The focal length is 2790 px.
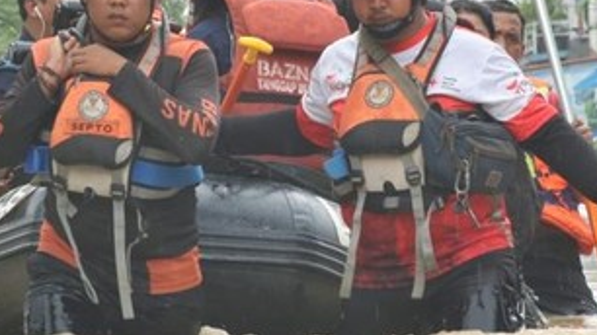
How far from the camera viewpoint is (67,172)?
27.7 ft

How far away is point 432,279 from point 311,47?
1.77 m

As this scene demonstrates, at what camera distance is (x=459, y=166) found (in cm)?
810

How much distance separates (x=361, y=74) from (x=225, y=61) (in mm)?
1894

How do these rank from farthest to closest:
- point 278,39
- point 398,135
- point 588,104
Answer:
point 588,104
point 278,39
point 398,135

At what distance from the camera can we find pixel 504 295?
27.1 feet

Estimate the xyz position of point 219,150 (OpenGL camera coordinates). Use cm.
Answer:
(-28, 6, -1003)

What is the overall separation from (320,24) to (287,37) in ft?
0.50

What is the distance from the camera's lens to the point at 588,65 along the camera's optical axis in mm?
47892

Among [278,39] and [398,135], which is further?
[278,39]

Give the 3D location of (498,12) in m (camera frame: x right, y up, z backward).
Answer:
(0.81, 0.63, -11.30)

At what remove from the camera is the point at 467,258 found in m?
8.17

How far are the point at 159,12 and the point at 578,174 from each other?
4.90 ft

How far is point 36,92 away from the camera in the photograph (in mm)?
8518

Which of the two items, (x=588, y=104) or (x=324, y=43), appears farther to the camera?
(x=588, y=104)

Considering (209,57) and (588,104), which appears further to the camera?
(588,104)

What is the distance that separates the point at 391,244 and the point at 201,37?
2004 millimetres

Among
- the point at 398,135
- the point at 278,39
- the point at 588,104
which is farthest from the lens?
the point at 588,104

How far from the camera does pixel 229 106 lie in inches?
384

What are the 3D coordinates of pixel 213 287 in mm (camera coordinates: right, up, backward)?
(-299, -423, -9840)

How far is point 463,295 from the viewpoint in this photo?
26.8 feet

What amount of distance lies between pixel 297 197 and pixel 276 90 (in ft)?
1.55

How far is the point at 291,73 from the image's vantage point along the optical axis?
32.1ft
